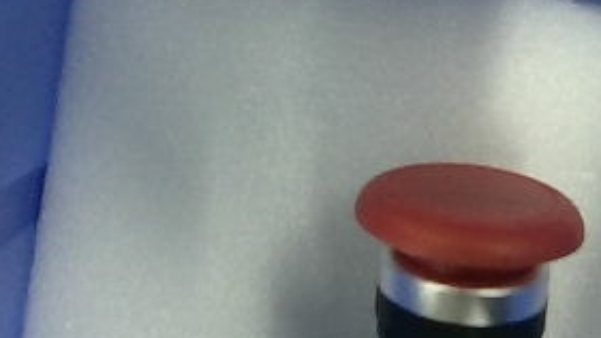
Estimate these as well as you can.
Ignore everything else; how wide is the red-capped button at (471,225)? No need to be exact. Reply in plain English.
I'd put it at 38 mm.
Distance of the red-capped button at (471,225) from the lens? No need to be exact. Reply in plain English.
Close to 159 mm.
